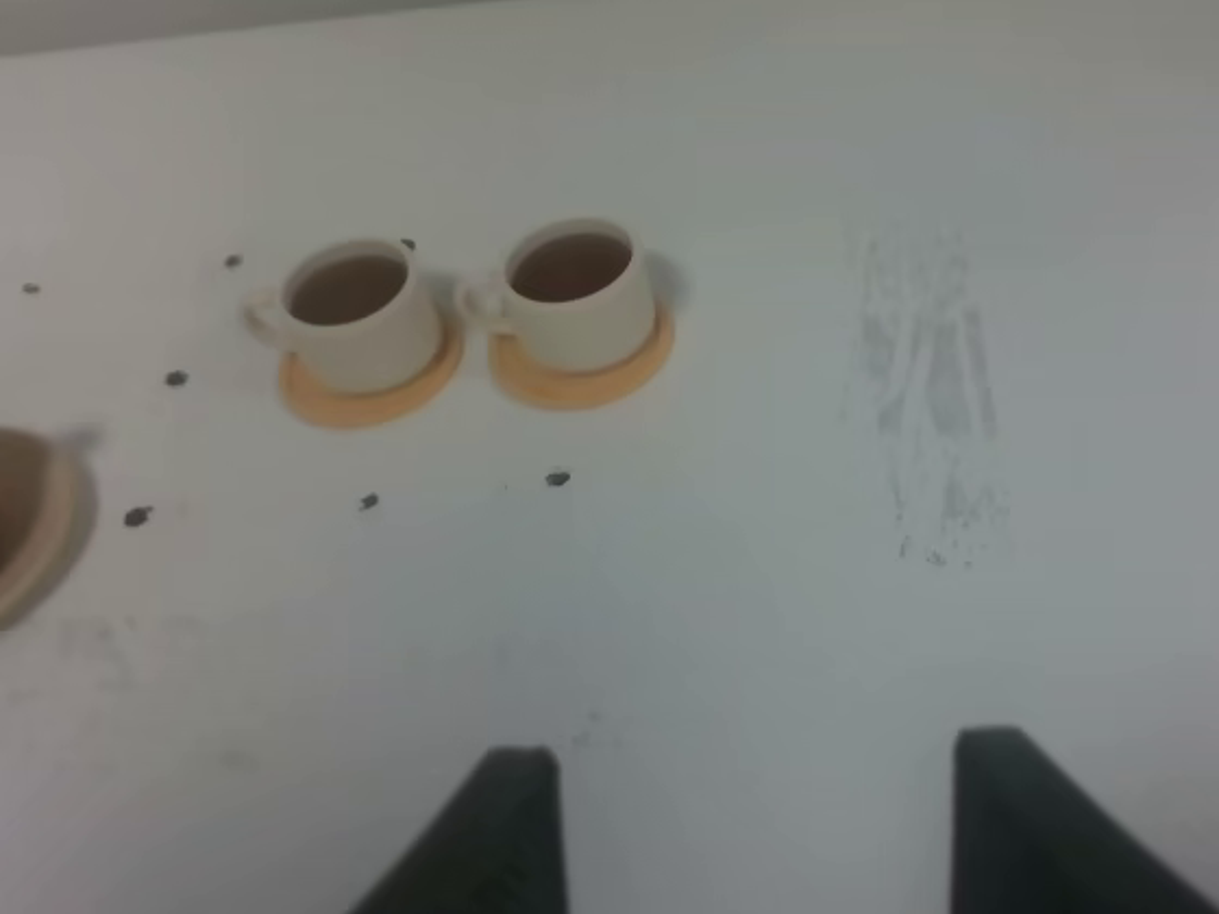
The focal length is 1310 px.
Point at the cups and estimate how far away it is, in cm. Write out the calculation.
Position in the image: (347, 310)
Edge pixels: (289, 350), (426, 287)
Span in pixels = sqrt((426 - 289)**2 + (350 - 287)**2) = 151 px
Actual span ~ 5.6 cm
Distance from the camera = focal length * actual span / span in pixels = 1310 * 5.6 / 151 = 48.6 cm
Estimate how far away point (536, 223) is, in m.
0.582
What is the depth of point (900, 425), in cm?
47.3
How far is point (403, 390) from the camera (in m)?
0.513
